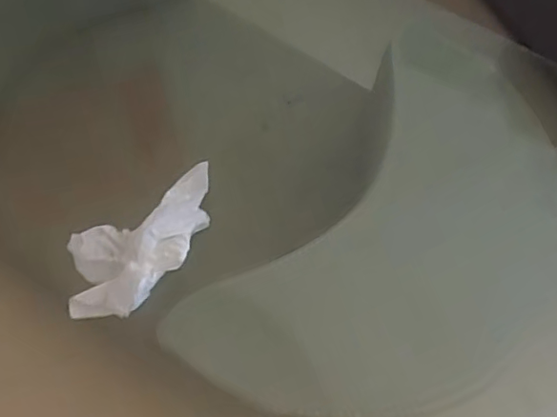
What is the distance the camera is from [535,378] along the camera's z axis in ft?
3.201

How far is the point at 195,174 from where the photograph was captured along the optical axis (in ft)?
2.597

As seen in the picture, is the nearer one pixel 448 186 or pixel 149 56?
pixel 448 186

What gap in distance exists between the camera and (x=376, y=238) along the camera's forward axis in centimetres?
119.6

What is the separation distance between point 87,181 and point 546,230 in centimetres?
98.3

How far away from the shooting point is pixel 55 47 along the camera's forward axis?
1.235m

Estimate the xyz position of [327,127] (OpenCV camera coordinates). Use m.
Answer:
(0.108, -0.180, 1.217)

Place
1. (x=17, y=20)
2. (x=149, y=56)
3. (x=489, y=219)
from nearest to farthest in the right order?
(x=489, y=219) → (x=17, y=20) → (x=149, y=56)

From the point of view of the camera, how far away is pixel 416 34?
1090mm

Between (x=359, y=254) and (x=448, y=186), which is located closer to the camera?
(x=448, y=186)

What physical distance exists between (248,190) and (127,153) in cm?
31.7

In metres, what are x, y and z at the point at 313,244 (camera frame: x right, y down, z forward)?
(0.079, 0.082, 1.262)

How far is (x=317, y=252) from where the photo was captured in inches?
49.59

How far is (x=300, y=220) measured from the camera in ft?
4.161

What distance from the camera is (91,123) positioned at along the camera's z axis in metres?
1.301

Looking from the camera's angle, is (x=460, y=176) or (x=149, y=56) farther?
(x=149, y=56)

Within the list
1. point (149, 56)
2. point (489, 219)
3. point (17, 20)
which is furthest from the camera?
point (149, 56)

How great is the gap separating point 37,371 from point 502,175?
97.9 cm

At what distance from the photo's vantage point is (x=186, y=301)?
1295 mm

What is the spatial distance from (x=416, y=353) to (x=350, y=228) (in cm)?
29.7

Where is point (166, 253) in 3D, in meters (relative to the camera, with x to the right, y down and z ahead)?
(-0.150, 0.061, 0.738)

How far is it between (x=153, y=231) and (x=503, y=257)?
0.649 meters

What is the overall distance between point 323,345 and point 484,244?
433mm
